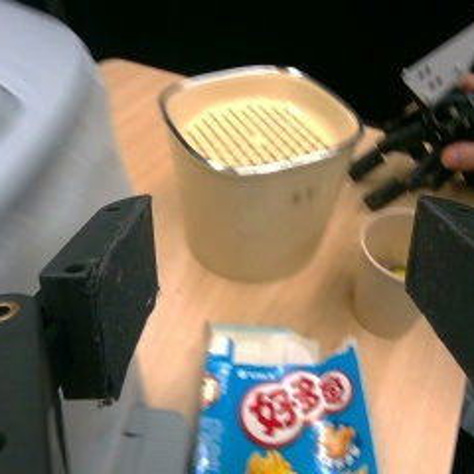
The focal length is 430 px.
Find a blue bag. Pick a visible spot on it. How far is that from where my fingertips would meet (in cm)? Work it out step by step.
Where the fingertips would meet: pixel (273, 218), depth ~ 10.8 cm
Blue bag: pixel (285, 415), depth ~ 27.8 cm
Forward = object depth - fingertip depth = 27.8 - 10.8 = 17.0 cm
Right of the fingertips ~ 1.5 cm
Down from the fingertips ~ 12.0 cm
Distance = sqrt(forward**2 + right**2 + down**2) = sqrt(17.0**2 + 1.5**2 + 12.0**2) = 20.9 cm
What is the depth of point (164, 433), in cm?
25.7
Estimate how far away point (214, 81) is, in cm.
37.6
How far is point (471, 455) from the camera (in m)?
0.345
